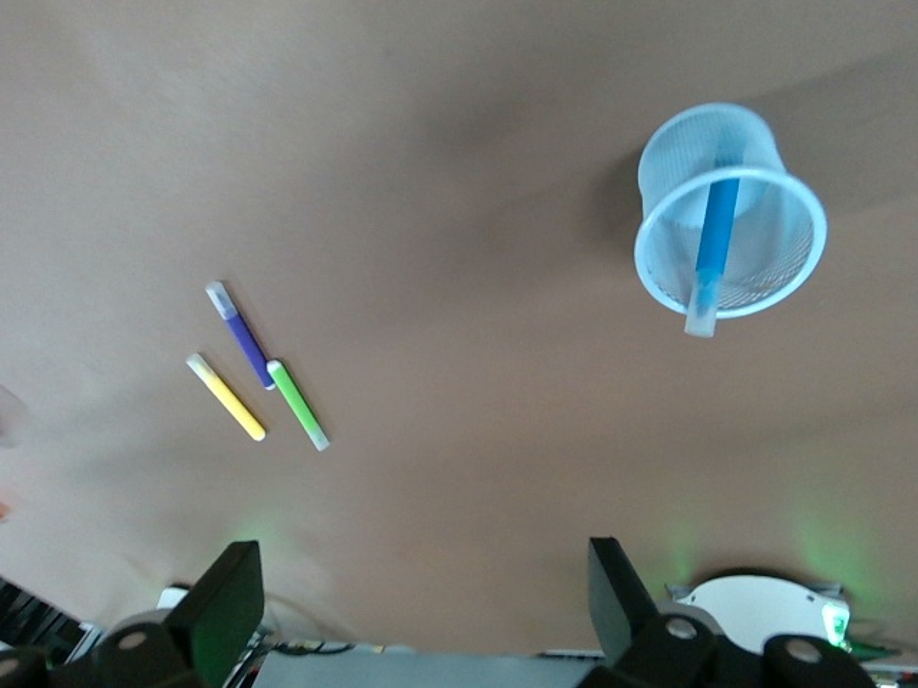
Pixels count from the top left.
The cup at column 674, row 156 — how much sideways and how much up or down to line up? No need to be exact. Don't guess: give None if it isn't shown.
Move 0.13 meters right and 0.15 meters up to align with the cup at column 674, row 156.
